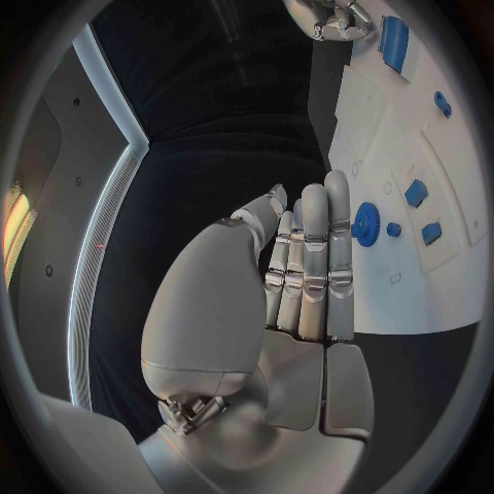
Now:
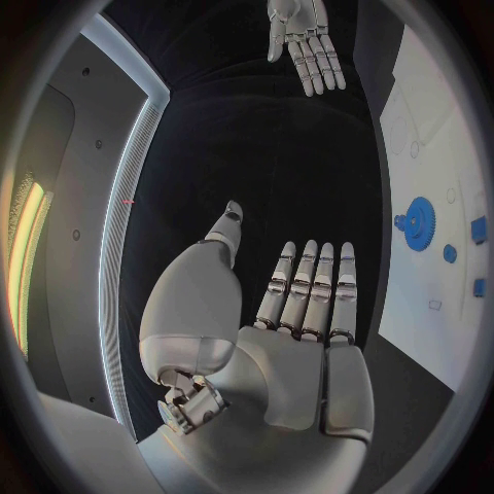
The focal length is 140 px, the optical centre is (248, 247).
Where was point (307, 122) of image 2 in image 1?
[270, 172]
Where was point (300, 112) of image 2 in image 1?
[264, 164]
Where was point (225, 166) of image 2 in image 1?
[198, 216]
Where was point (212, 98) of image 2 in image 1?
[187, 152]
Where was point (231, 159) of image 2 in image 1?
[203, 209]
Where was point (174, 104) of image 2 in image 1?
[152, 155]
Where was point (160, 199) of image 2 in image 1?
[134, 246]
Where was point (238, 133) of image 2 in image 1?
[209, 185]
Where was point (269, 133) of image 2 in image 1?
[237, 184]
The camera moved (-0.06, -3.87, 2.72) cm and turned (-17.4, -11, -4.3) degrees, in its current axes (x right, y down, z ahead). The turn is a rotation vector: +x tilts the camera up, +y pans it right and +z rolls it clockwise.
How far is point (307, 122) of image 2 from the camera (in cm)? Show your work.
In image 1: (270, 172)
Lens distortion: too large to triangulate
Estimated depth ≈ 55.1 cm
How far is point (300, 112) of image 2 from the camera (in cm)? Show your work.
In image 1: (264, 164)
Lens distortion: too large to triangulate
Estimated depth ≈ 56.5 cm
